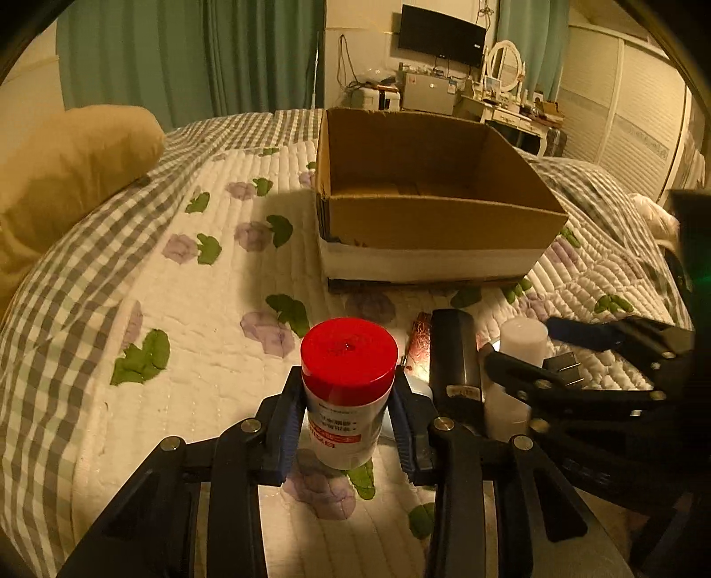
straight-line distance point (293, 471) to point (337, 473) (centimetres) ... 2.7
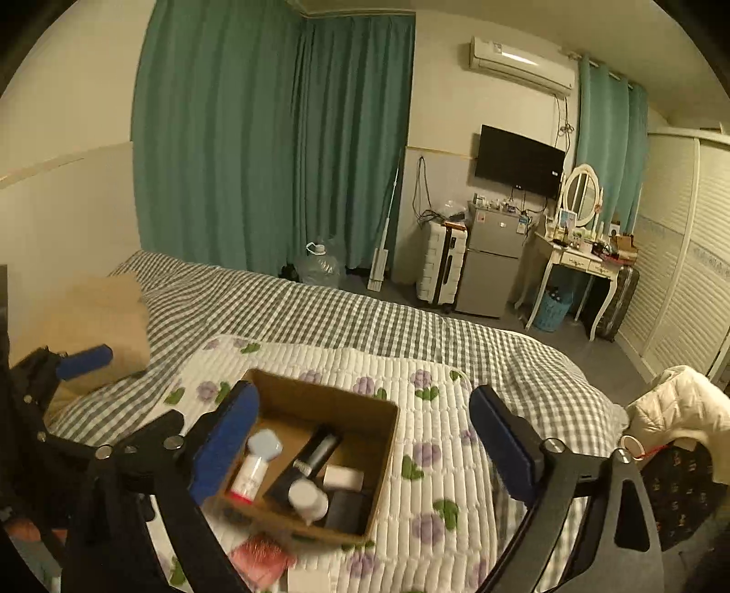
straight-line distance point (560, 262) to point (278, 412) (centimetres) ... 200.8
